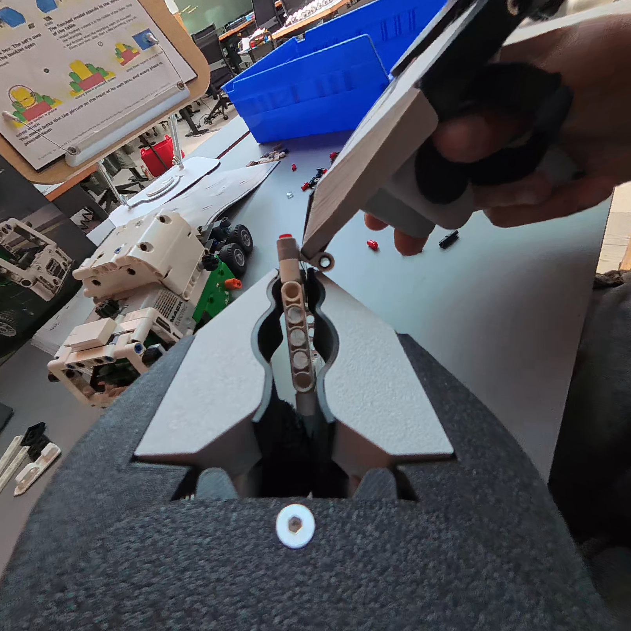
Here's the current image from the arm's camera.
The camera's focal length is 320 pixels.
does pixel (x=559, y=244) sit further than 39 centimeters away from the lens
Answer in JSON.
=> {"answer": false}
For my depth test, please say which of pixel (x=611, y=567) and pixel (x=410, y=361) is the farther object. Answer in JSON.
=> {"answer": "pixel (x=611, y=567)"}
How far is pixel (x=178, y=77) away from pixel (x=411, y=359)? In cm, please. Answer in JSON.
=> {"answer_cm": 60.6}
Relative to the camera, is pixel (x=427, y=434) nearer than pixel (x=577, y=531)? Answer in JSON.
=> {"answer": true}
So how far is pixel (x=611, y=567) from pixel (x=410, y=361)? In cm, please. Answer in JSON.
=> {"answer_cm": 28.5}
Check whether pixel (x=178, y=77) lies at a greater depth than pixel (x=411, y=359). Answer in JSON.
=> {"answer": true}
